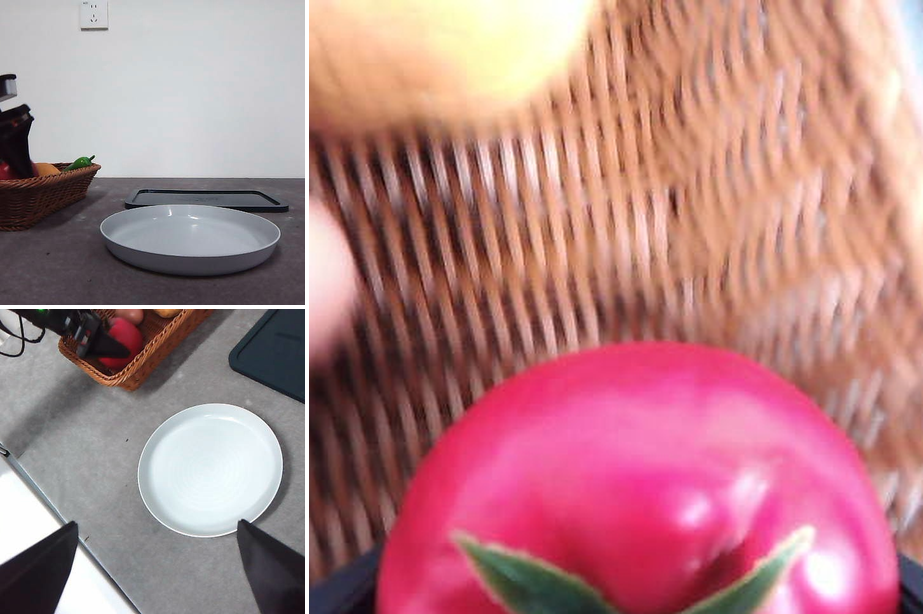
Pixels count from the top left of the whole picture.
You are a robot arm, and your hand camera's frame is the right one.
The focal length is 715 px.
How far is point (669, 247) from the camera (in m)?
0.18
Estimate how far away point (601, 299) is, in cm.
17.3
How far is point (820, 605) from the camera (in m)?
0.09
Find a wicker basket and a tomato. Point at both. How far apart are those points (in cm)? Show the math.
Wicker basket: pixel (744, 206), depth ≈ 16.1 cm
Tomato: pixel (635, 538), depth ≈ 8.8 cm
Gap in the image plane ≈ 6.4 cm
Depth gap = 16.1 - 8.8 = 7.3 cm
Straight-line distance = √(gap in the image plane² + depth gap²) = √(6.4² + 7.3²) = 9.7 cm
